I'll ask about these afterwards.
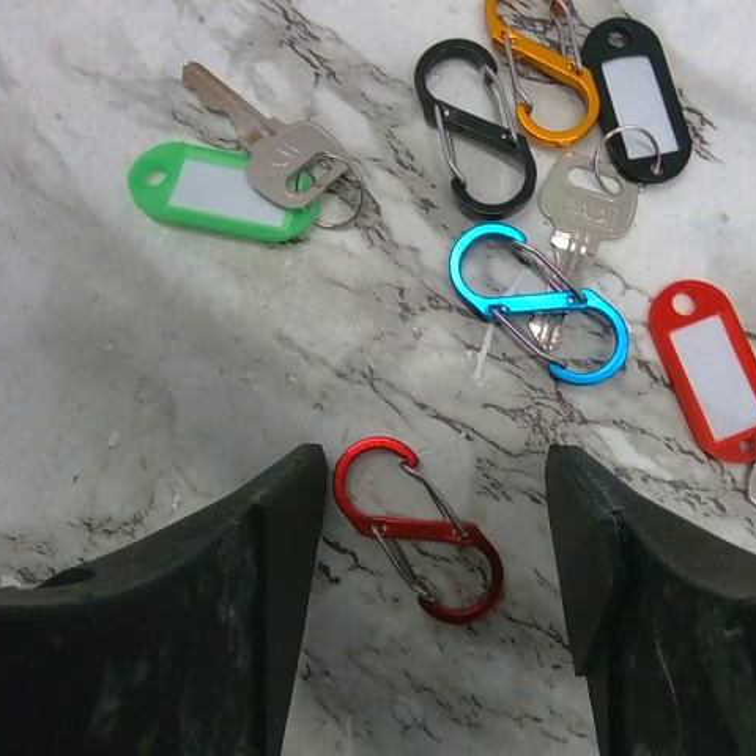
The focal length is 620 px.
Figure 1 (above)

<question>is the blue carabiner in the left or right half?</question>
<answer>right</answer>
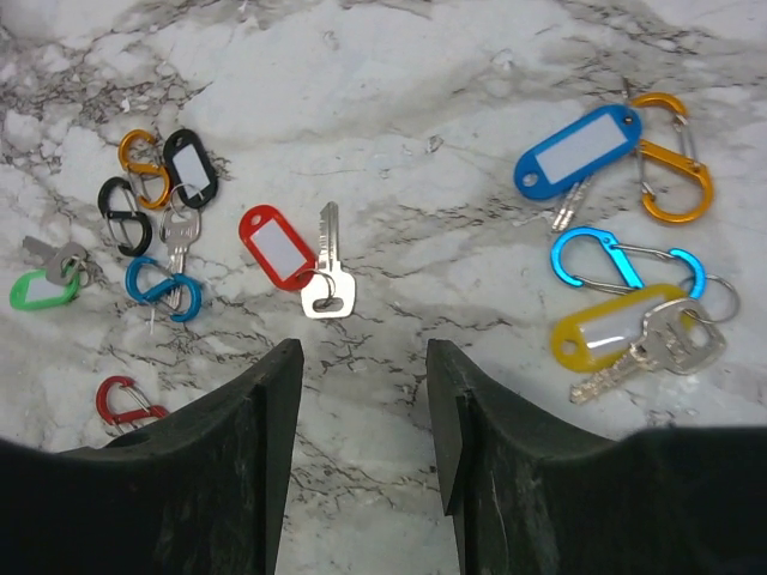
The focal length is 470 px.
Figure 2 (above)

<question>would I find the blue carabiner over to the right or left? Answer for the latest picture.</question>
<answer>left</answer>
